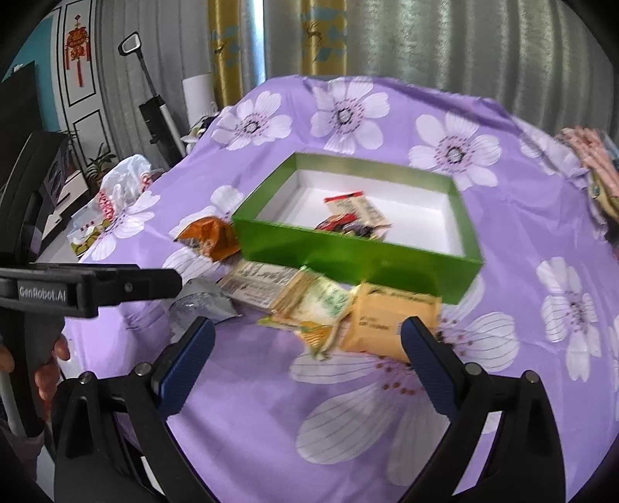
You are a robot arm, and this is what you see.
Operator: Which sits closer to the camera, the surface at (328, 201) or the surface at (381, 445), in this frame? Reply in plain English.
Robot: Of the surface at (328, 201) and the surface at (381, 445), the lower depth value goes to the surface at (381, 445).
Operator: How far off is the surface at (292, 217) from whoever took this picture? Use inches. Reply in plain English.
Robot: The surface at (292, 217) lies at roughly 14.1 inches from the camera.
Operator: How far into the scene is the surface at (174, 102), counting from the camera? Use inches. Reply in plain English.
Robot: The surface at (174, 102) has a depth from the camera of 43.7 inches.
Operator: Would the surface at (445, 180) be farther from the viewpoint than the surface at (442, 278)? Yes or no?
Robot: yes
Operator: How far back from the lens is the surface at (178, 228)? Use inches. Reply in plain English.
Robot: Looking through the camera, the surface at (178, 228) is about 13.7 inches away.
